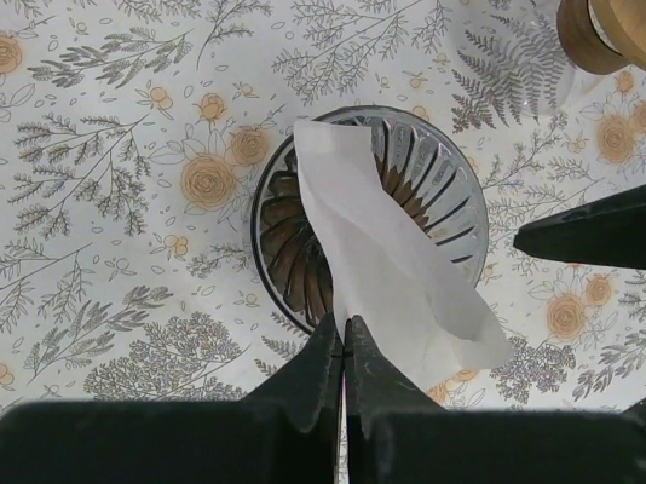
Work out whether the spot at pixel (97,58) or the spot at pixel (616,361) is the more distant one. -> The spot at pixel (616,361).
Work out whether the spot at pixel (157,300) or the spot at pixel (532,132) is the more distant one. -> The spot at pixel (532,132).
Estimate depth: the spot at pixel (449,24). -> Approx. 39.9 cm.
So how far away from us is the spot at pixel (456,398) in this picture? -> Approx. 38.5 cm.
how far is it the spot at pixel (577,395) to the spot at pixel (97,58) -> Approx. 47.8 cm.
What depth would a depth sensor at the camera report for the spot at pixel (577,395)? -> Approx. 40.7 cm.
